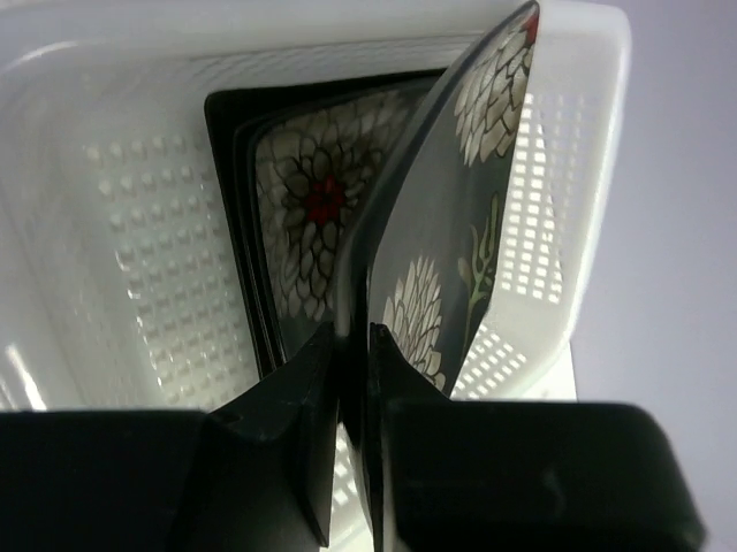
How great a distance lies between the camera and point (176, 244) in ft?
0.77

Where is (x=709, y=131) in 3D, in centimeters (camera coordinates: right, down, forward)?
(25.6, -11.4, 33.7)

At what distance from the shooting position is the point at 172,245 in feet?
0.76

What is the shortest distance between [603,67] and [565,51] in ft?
0.09

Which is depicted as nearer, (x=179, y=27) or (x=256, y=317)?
(x=179, y=27)

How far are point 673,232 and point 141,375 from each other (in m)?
0.46

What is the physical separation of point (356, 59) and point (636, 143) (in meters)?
0.30

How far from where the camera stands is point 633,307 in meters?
0.54

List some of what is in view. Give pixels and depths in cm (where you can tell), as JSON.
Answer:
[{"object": "black white-flowered plate", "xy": [443, 277]}, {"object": "plastic bin", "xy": [139, 242], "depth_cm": 22.2}]

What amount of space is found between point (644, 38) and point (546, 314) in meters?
0.22

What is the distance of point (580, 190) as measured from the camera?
323mm

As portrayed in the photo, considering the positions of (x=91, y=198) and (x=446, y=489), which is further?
(x=91, y=198)

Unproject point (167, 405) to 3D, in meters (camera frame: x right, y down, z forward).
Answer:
(-0.119, 0.072, 0.261)

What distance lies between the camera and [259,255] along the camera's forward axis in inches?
8.33

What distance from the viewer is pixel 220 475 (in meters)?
0.04

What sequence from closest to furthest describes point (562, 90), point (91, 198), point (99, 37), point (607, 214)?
point (99, 37)
point (91, 198)
point (562, 90)
point (607, 214)

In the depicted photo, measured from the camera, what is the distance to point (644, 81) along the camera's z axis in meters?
0.34

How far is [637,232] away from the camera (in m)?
0.45
